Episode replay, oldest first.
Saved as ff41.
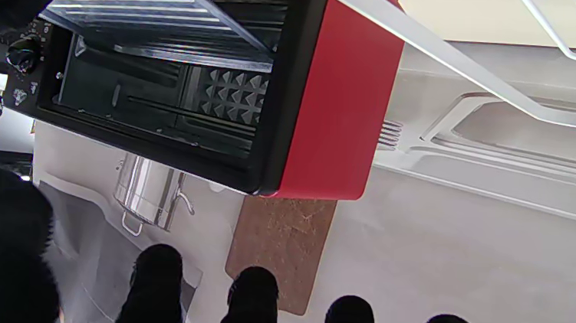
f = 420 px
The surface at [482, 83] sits 9.7in from the camera.
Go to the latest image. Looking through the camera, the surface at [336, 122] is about 11.4in away.
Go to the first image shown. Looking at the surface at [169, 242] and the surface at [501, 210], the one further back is the surface at [169, 242].
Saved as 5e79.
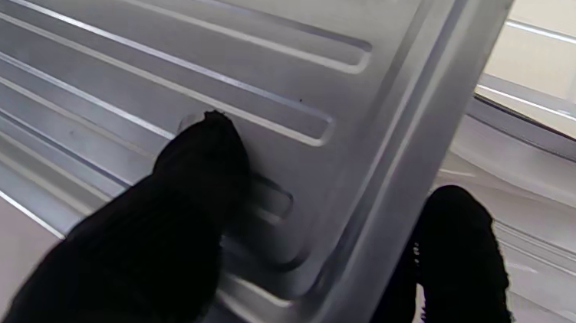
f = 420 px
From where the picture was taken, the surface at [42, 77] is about 5.8in away.
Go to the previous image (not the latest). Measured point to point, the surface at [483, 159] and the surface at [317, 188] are 10.6in apart.
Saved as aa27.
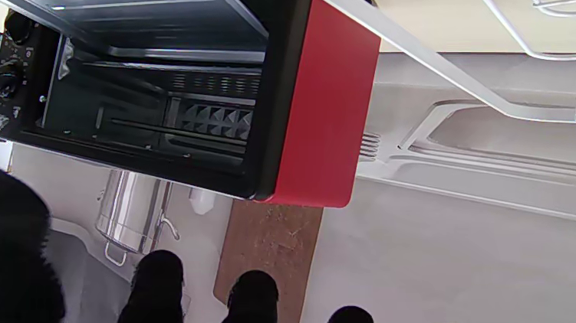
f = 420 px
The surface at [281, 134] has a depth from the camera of 10.0in.
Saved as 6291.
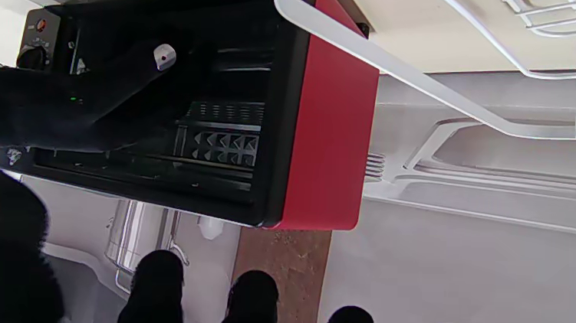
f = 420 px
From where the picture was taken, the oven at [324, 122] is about 12.0in away.
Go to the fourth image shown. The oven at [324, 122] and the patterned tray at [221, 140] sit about 3.0in from each other.
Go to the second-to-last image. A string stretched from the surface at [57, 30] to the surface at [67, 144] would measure 4.6in.
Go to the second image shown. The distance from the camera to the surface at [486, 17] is 4.4in.
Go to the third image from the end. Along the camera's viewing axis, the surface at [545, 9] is 13.8in out.
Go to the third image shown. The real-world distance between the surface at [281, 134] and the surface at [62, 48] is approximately 10.3in.
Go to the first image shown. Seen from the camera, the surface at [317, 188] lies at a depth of 11.5in.
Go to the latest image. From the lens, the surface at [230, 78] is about 11.5in away.
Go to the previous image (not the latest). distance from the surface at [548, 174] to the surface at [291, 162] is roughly 13.0in
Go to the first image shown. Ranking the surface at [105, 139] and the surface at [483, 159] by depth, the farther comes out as the surface at [483, 159].
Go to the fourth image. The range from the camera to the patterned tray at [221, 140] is 11.3in.
